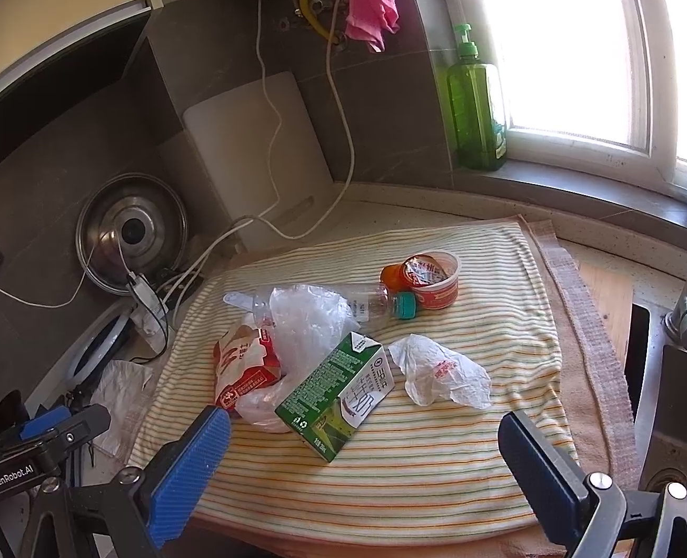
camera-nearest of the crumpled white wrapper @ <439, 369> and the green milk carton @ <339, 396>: the green milk carton
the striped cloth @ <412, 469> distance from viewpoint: 9.2 inches
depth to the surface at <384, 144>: 24.8 inches
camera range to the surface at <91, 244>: 23.5 inches
